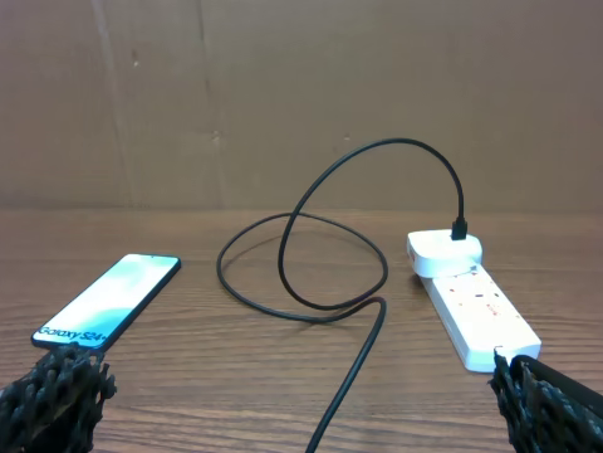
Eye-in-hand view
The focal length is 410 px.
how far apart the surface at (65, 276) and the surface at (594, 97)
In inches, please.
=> ~28.0 inches.
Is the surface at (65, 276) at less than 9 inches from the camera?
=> No.
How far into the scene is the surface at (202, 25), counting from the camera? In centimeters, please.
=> ~53.9 centimeters.
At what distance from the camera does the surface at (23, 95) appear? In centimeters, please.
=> ~60.3 centimeters.
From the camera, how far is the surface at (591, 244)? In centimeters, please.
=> ~51.3 centimeters.
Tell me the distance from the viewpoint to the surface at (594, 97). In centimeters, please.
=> ~53.6 centimeters.
